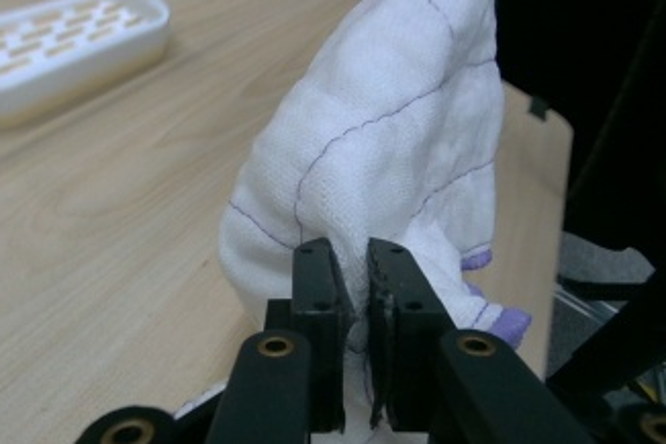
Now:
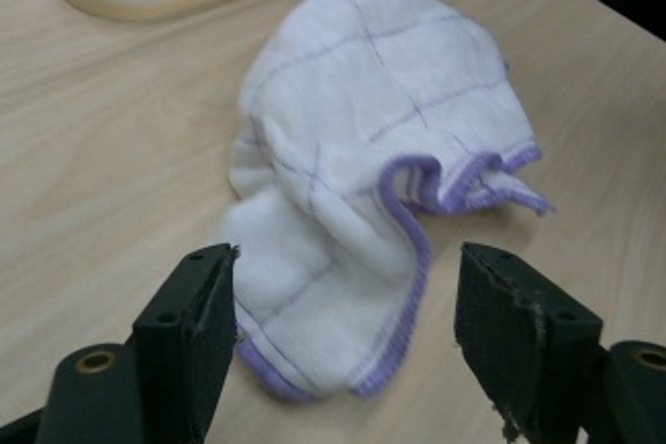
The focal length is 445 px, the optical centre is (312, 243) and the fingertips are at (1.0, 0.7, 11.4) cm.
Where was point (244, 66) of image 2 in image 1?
[119, 164]
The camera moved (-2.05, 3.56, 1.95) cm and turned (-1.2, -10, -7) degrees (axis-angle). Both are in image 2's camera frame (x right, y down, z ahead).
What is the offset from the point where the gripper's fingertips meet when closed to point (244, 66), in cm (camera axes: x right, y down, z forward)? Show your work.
Match in image 1: (119, 164)
Lens distortion: small
Corrected for the turn = (119, 164) rotated by (1.2, 10, 7) degrees = (216, 142)
Shift in y = 142 − 66 = 76 px
Pixels from centre = 142 − 243 = -101 px
Depth = (focal length × move down − pixels from centre × move ahead) ÷ shift = (445 × 3.56 − (-101) × 1.95) ÷ 76 = (1584.2 − (-196.95)) ÷ 76 = 1781.15 ÷ 76 = 23.4 cm
Right of the camera = (x − centre x) × depth ÷ focal length = (244 − 312) × 23.4 ÷ 445 = -3.6 cm
Down from the camera = (y − centre y) × depth ÷ focal length = (66 − 243) × 23.4 ÷ 445 = -9.3 cm
Offset = (right, down, depth) − fingertips = (-3.6, -9.3, 23.4) − (1.0, 0.7, 11.4) = (-4.6, -10.0, 12.0) cm
Between the fingers? no
